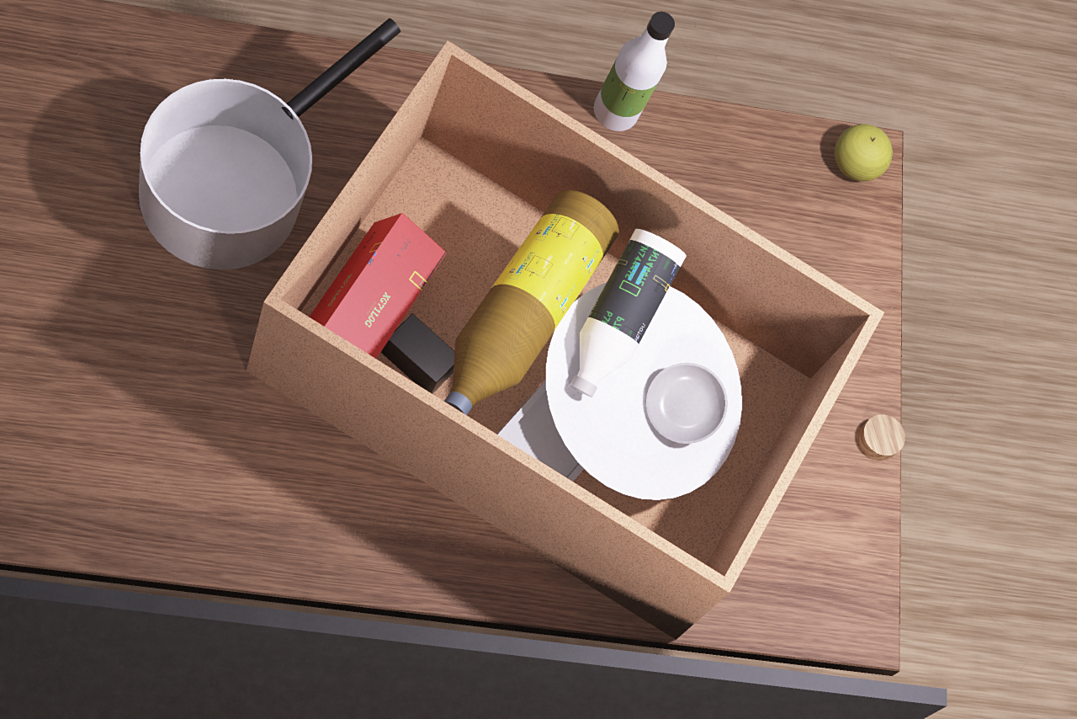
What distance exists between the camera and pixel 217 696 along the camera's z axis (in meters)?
2.735

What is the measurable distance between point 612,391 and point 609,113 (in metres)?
0.403

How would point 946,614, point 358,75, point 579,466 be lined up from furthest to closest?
1. point 946,614
2. point 358,75
3. point 579,466

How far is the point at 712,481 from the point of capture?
2.696 metres

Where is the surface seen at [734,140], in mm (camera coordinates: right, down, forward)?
(255, -285, 2875)

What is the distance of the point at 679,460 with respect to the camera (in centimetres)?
262.6

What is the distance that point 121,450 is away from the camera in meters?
2.559

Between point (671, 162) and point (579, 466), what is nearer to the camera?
point (579, 466)

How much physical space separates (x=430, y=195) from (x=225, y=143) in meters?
0.260

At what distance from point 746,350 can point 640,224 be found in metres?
0.224

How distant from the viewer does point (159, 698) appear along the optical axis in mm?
2766

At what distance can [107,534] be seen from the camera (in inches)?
99.25

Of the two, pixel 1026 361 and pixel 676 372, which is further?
pixel 1026 361

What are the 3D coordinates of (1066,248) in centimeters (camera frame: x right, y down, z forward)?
(89.6, -18.8, 375.7)

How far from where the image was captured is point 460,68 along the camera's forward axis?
8.517ft

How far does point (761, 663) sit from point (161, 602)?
1265mm

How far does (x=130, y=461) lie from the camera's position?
8.387 feet
